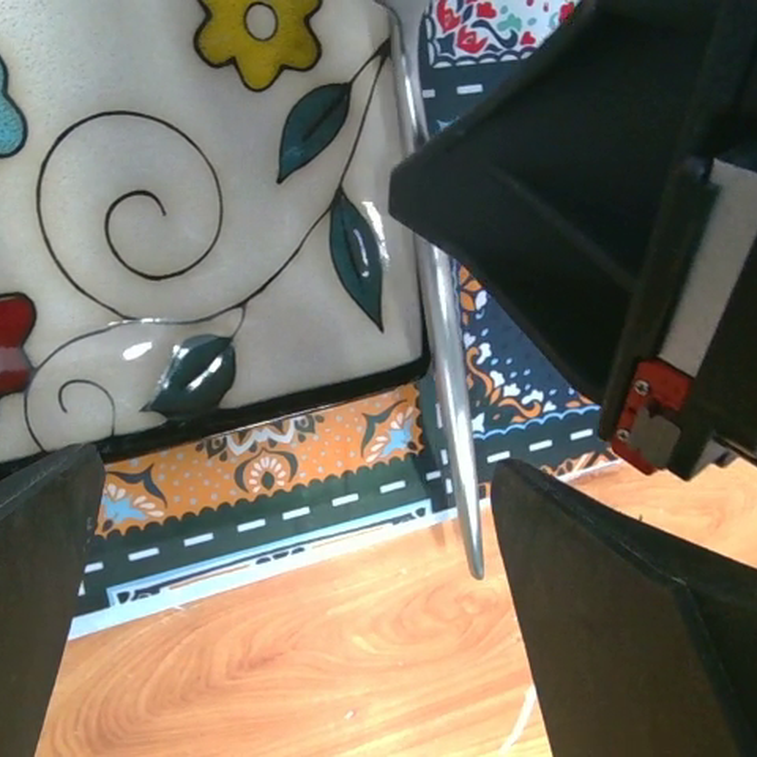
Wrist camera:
- The fork is to the right of the end effector, true?
= yes
- How far do I need to slide sideways to line up with the square flowered plate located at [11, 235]? Give it in cm. A rough figure will do. Number only. Count right as positive.
= -7
- How far ahead along the tool axis is the square flowered plate from the TCP? Give it in cm. A rough figure will do. Number only.
= 5
- What distance along the pointing axis separates the jaws from the fork? Give it in cm. A rough figure will do. Number only.
= 7
